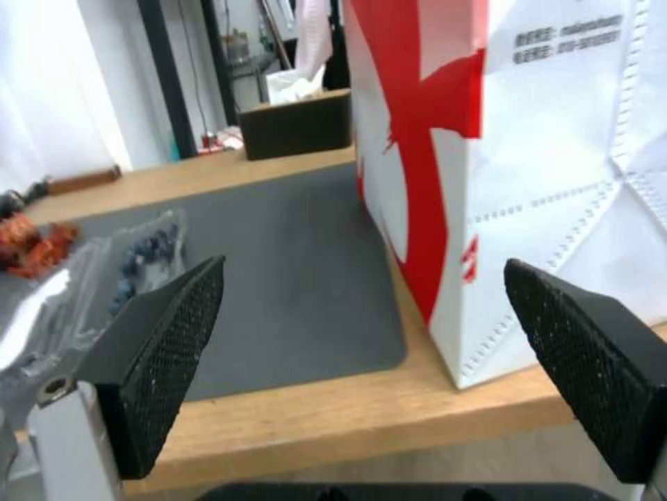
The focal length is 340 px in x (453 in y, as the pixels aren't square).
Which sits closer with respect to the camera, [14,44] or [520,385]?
[520,385]

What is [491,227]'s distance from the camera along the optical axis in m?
0.176

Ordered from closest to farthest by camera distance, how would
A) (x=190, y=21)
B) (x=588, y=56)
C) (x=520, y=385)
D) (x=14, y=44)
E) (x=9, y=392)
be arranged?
(x=588, y=56) → (x=520, y=385) → (x=9, y=392) → (x=14, y=44) → (x=190, y=21)

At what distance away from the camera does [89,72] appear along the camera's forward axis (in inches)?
28.54

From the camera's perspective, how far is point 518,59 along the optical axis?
0.491ft

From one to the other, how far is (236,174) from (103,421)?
627 millimetres

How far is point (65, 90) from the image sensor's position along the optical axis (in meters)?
0.708

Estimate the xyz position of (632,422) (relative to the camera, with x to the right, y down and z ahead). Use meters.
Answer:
(0.061, 0.026, 0.069)

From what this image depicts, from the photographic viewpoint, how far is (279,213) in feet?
1.584

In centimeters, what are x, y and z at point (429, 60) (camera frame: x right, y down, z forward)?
(4.8, -7.4, 17.3)

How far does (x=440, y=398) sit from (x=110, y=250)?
18.00 inches

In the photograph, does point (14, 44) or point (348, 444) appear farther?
point (14, 44)

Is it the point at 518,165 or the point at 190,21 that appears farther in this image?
the point at 190,21

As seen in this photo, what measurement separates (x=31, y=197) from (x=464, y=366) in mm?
933

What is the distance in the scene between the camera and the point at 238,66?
5.640ft

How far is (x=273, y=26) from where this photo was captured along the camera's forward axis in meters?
2.433

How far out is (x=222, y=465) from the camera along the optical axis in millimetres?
221

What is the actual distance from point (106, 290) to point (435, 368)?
15.10 inches

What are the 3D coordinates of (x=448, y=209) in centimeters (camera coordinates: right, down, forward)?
(6.2, -1.8, 18.6)

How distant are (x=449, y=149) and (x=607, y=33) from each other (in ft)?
0.258

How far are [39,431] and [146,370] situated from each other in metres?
0.018

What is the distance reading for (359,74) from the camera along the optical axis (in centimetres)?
28.5

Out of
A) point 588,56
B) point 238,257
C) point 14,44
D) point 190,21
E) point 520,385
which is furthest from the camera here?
point 190,21
